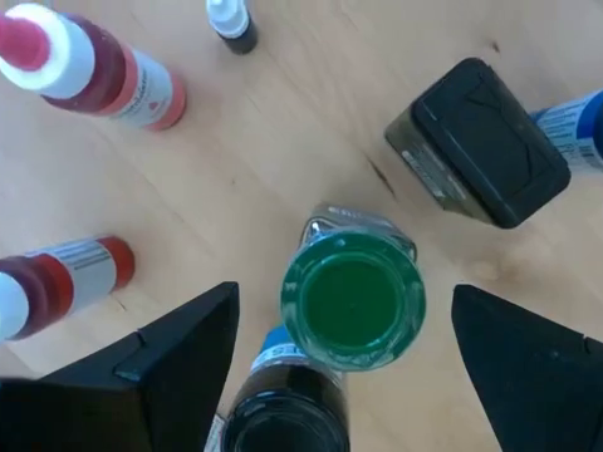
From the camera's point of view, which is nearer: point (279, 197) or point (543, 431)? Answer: Point (543, 431)
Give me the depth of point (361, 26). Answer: 22 centimeters
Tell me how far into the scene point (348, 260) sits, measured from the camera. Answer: 12 centimeters
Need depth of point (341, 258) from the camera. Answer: 12 centimeters
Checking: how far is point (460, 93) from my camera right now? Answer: 14 centimeters
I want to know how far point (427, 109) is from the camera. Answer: 14 centimeters
